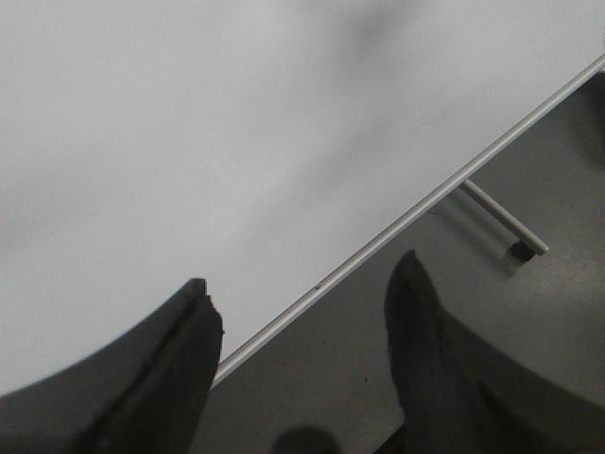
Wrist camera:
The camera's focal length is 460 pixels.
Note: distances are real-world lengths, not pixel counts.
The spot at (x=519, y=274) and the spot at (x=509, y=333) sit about 17 cm from each other.
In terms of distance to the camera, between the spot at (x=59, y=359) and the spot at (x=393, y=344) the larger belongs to the spot at (x=59, y=359).
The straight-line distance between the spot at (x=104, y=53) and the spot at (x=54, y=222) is 12 cm.
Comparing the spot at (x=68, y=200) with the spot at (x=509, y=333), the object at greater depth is the spot at (x=509, y=333).
